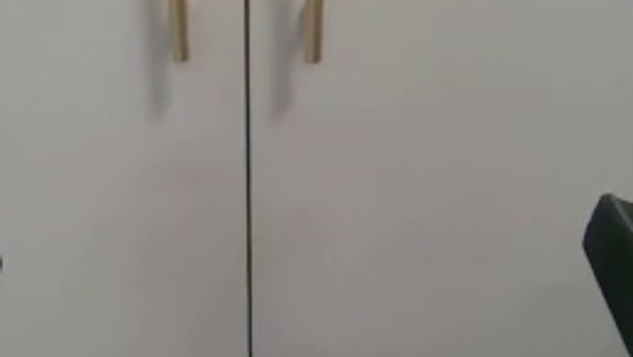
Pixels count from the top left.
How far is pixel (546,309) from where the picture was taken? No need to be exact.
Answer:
0.64 m
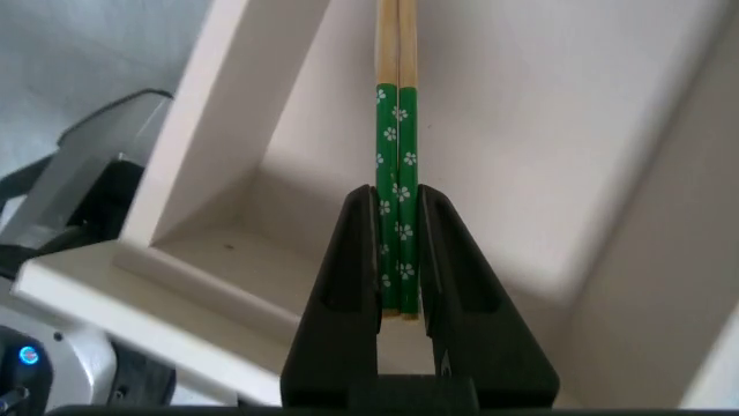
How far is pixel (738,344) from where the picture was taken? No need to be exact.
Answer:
0.22 m
